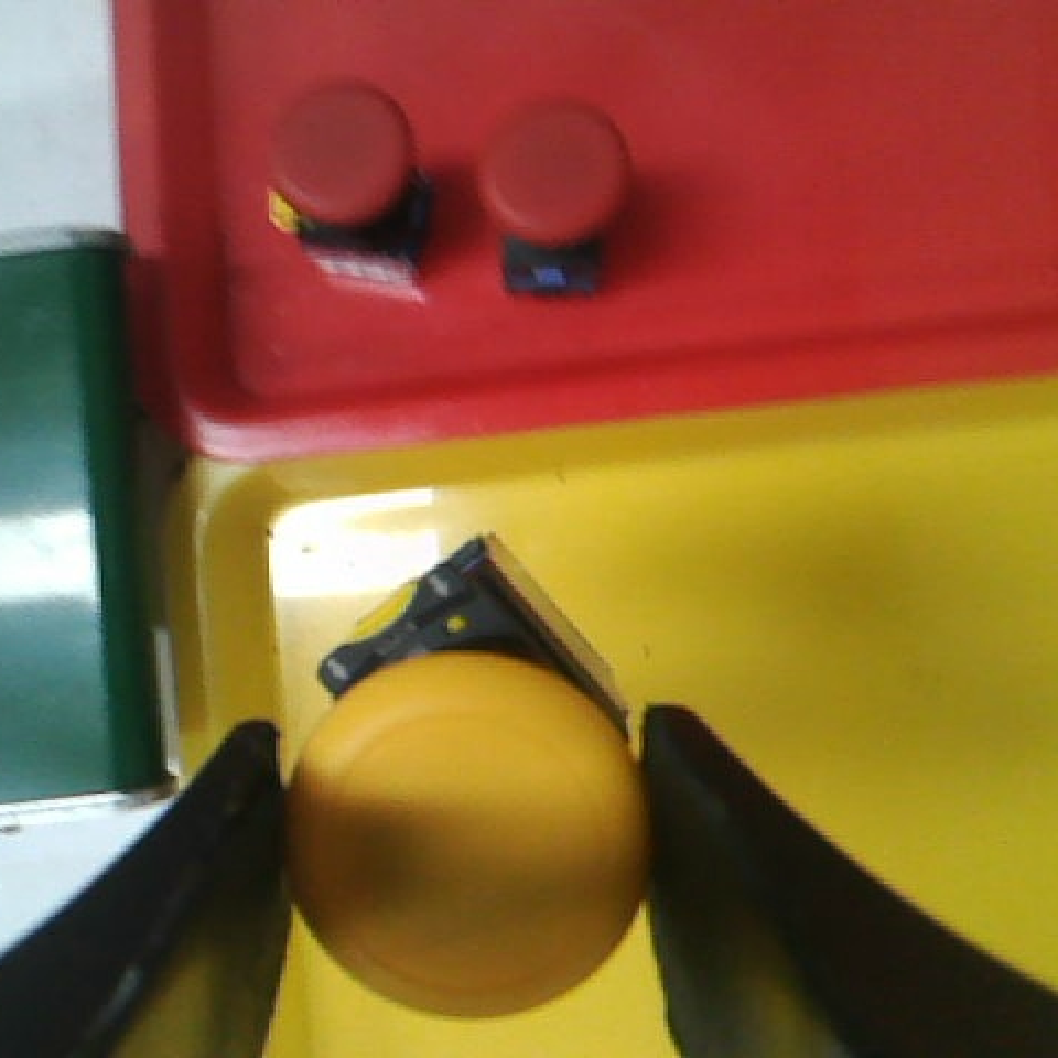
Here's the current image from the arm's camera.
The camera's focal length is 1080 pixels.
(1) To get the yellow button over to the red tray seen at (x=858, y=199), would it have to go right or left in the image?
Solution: Right.
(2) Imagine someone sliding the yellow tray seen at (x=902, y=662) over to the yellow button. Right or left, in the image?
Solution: Left.
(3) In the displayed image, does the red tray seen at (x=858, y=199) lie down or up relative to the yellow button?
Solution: Up.
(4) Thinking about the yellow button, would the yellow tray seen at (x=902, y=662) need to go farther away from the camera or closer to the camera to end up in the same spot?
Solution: Closer.
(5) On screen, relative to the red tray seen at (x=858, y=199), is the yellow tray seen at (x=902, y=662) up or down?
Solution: Down.
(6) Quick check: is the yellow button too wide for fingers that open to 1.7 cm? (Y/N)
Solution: Y.
